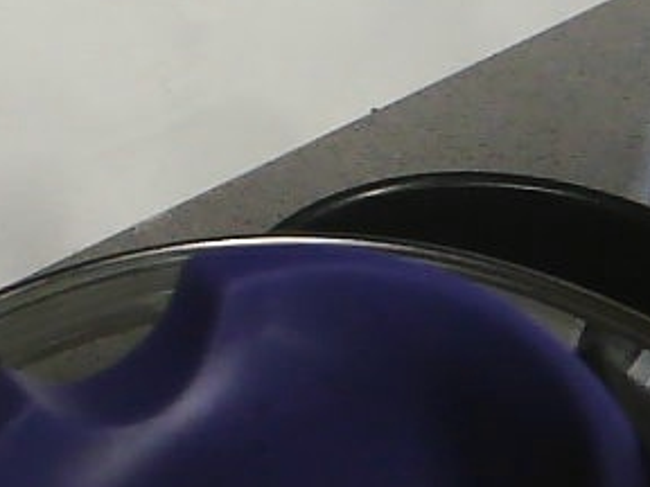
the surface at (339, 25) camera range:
0.59m
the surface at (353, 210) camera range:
0.34m
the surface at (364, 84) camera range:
0.63m
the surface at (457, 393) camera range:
0.10m
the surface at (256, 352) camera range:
0.10m
